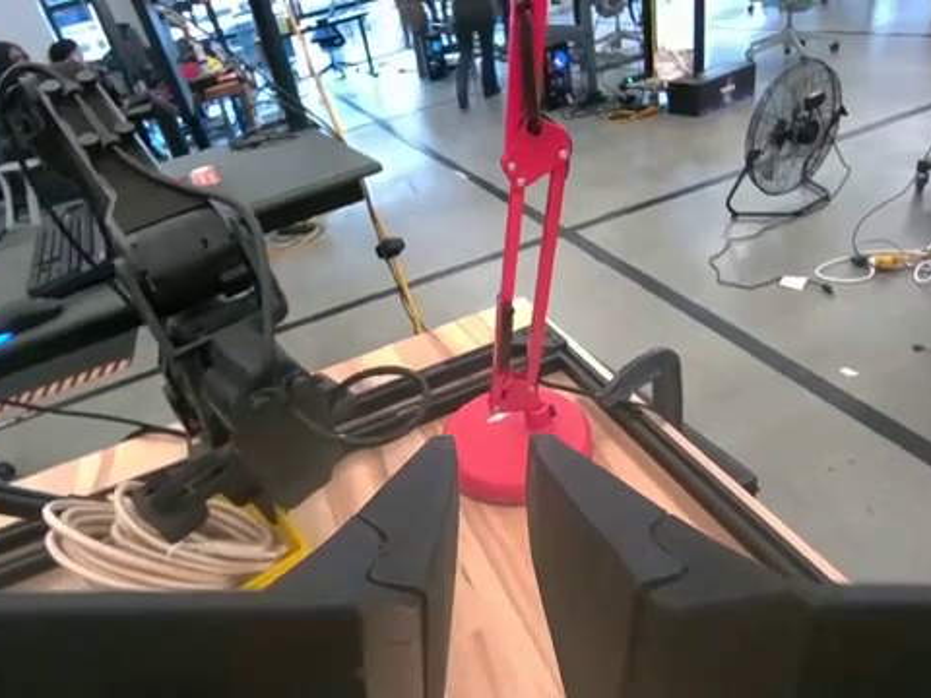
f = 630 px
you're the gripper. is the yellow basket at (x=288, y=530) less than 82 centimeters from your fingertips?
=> yep
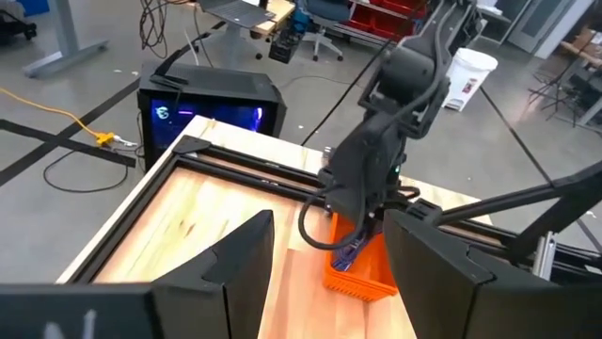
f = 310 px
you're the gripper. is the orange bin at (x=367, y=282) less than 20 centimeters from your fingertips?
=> nope
